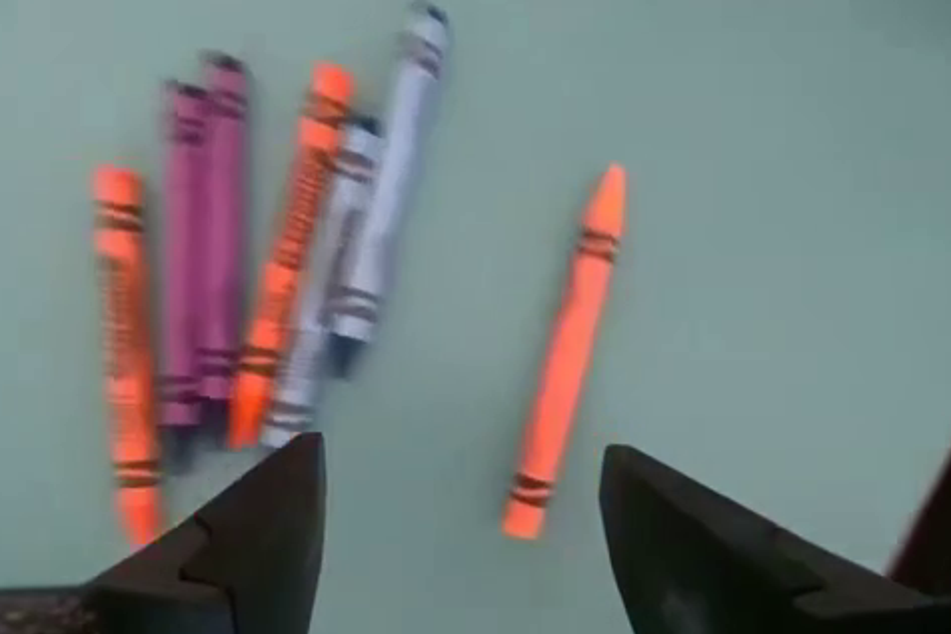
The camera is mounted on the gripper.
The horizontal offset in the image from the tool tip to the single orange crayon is 0.021m right.
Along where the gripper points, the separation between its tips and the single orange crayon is 0.030m.
